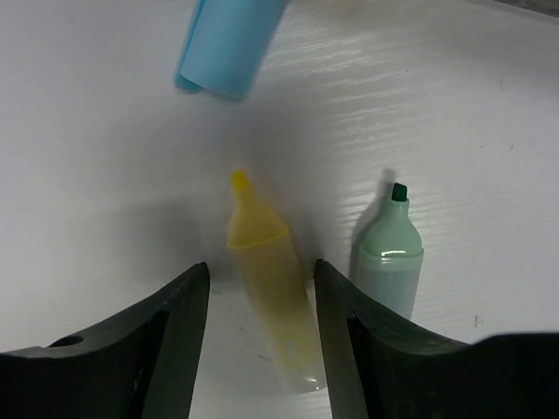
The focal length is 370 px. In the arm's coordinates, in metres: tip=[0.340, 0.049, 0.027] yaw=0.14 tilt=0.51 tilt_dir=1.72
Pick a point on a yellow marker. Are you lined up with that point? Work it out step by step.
Yellow marker: at (258, 240)
Going straight down, the gripper lands at: (261, 269)
Error right in the picture ≈ -0.001 m
Error up in the picture ≈ 0.017 m
Picture right, in the arm's axes = (cos(yaw), sin(yaw)) = (cos(0.14), sin(0.14)) = (0.990, 0.140)
Picture up, in the arm's axes = (-sin(yaw), cos(yaw)) = (-0.140, 0.990)
Move = error right × picture right + error up × picture up = -0.001 × (0.990, 0.140) + 0.017 × (-0.140, 0.990) = (-0.003, 0.017) m
Target = tip + move = (0.340, 0.049) + (-0.003, 0.017) = (0.337, 0.066) m
Length of the move = √((-0.003)² + 0.017²) = 0.017 m
Lined up (within 0.02 m)? 0.017 < 0.02, so yes
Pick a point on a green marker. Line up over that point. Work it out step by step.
Green marker: at (391, 252)
Going straight down, the gripper lands at: (261, 269)
Error right in the picture ≈ 0.049 m
Error up in the picture ≈ 0.010 m
Picture right, in the arm's axes = (cos(yaw), sin(yaw)) = (cos(0.14), sin(0.14)) = (0.990, 0.140)
Picture up, in the arm's axes = (-sin(yaw), cos(yaw)) = (-0.140, 0.990)
Move = error right × picture right + error up × picture up = 0.049 × (0.990, 0.140) + 0.010 × (-0.140, 0.990) = (0.047, 0.017) m
Target = tip + move = (0.340, 0.049) + (0.047, 0.017) = (0.387, 0.066) m
Length of the move = √(0.047² + 0.017²) = 0.050 m
Lined up to begin with (within 0.02 m)? 0.050 ≥ 0.02, so no
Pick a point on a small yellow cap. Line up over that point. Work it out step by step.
Small yellow cap: at (240, 182)
Going straight down, the gripper lands at: (261, 269)
Error right in the picture ≈ -0.007 m
Error up in the picture ≈ 0.036 m
Picture right, in the arm's axes = (cos(yaw), sin(yaw)) = (cos(0.14), sin(0.14)) = (0.990, 0.140)
Picture up, in the arm's axes = (-sin(yaw), cos(yaw)) = (-0.140, 0.990)
Move = error right × picture right + error up × picture up = -0.007 × (0.990, 0.140) + 0.036 × (-0.140, 0.990) = (-0.012, 0.035) m
Target = tip + move = (0.340, 0.049) + (-0.012, 0.035) = (0.328, 0.084) m
Length of the move = √((-0.012)² + 0.035²) = 0.037 m
Lined up to begin with (within 0.02 m)? 0.037 ≥ 0.02, so no
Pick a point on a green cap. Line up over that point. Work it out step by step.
Green cap: at (399, 190)
Going straight down, the gripper lands at: (261, 269)
Error right in the picture ≈ 0.050 m
Error up in the picture ≈ 0.033 m
Picture right, in the arm's axes = (cos(yaw), sin(yaw)) = (cos(0.14), sin(0.14)) = (0.990, 0.140)
Picture up, in the arm's axes = (-sin(yaw), cos(yaw)) = (-0.140, 0.990)
Move = error right × picture right + error up × picture up = 0.050 × (0.990, 0.140) + 0.033 × (-0.140, 0.990) = (0.045, 0.040) m
Target = tip + move = (0.340, 0.049) + (0.045, 0.040) = (0.385, 0.089) m
Length of the move = √(0.045² + 0.040²) = 0.060 m
Lined up to begin with (within 0.02 m)? 0.060 ≥ 0.02, so no
